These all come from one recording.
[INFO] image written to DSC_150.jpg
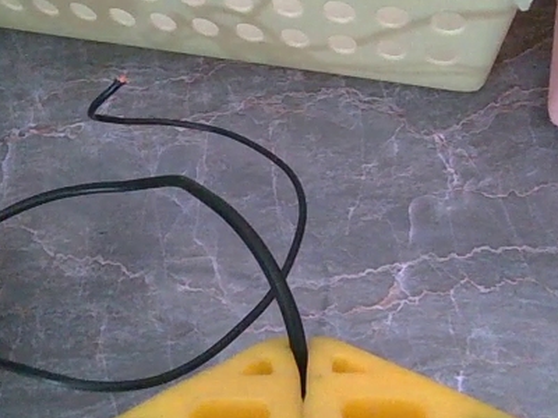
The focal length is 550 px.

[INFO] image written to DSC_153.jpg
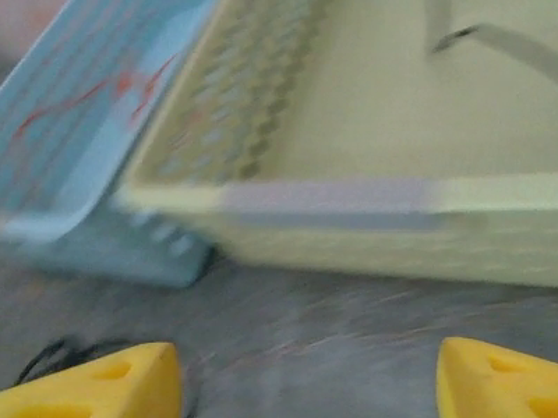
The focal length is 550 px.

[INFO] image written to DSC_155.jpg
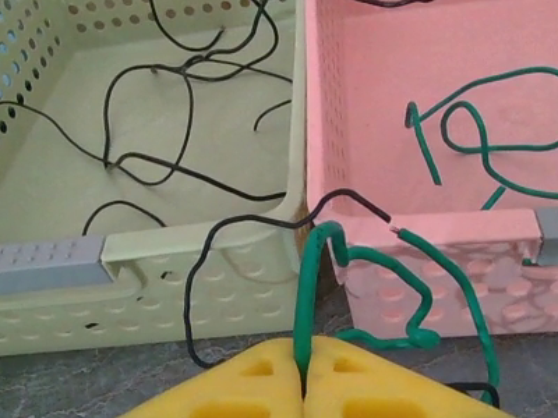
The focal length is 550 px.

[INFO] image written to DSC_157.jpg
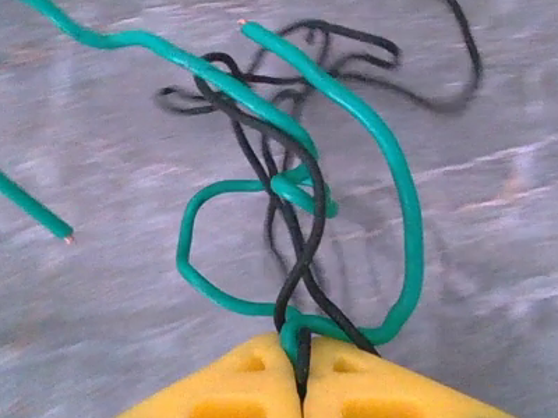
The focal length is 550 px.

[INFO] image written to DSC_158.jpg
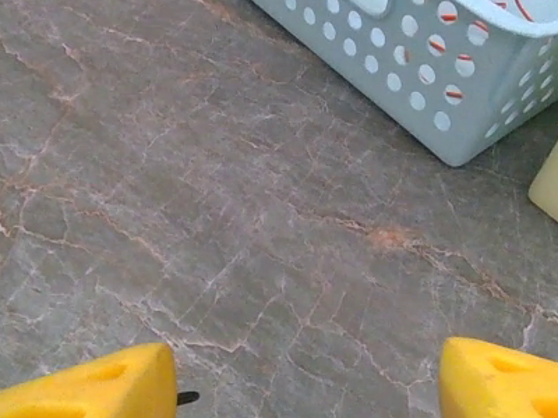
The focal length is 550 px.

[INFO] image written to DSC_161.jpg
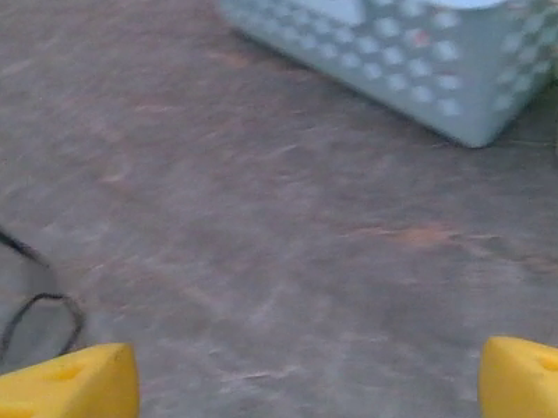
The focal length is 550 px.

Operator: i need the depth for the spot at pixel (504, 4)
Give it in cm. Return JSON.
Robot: {"result_cm": 16.8}
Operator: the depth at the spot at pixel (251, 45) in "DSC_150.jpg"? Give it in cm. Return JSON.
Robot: {"result_cm": 17.1}
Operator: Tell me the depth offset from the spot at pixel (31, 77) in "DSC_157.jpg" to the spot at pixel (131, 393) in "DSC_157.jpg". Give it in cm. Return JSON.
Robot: {"result_cm": -3.3}
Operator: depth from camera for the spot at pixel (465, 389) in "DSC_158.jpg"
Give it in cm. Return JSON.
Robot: {"result_cm": 8.3}
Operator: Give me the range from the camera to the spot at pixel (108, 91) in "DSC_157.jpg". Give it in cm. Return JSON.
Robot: {"result_cm": 16.1}
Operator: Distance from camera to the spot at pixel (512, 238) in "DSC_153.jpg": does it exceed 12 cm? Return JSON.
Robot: {"result": true}
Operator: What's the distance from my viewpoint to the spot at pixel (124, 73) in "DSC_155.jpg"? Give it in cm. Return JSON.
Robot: {"result_cm": 40.1}
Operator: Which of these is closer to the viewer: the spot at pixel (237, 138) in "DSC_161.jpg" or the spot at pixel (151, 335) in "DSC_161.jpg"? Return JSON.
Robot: {"result": "spot at pixel (151, 335) in \"DSC_161.jpg\""}
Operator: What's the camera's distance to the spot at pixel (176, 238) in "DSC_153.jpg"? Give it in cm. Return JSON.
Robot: {"result_cm": 28.5}
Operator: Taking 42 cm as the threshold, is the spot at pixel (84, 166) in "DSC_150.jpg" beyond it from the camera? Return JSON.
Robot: {"result": false}
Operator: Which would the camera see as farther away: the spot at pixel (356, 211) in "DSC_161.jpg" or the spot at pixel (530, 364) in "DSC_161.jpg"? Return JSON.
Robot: {"result": "spot at pixel (356, 211) in \"DSC_161.jpg\""}
